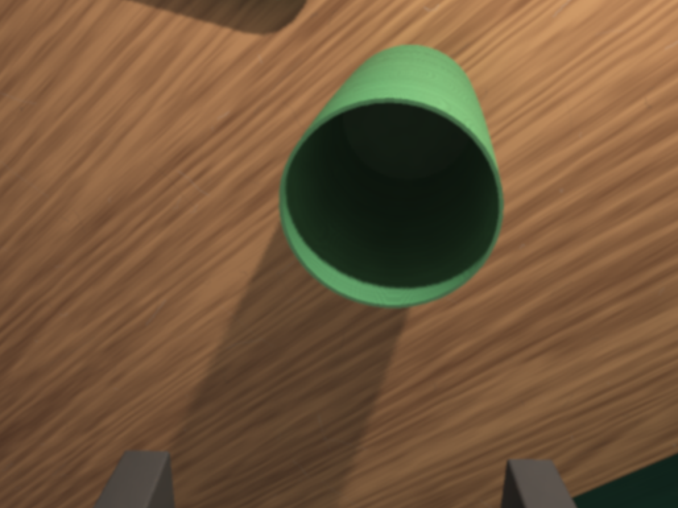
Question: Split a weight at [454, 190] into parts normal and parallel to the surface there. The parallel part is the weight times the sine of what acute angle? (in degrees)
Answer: 88 degrees

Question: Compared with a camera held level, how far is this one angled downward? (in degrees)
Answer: 63 degrees

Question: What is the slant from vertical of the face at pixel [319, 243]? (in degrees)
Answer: 1 degree

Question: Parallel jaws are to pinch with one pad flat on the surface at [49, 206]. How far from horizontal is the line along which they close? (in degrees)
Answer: 90 degrees

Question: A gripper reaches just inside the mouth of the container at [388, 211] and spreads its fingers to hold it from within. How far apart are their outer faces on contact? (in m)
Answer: 0.098 m

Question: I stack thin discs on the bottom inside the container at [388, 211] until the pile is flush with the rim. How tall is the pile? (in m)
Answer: 0.171 m

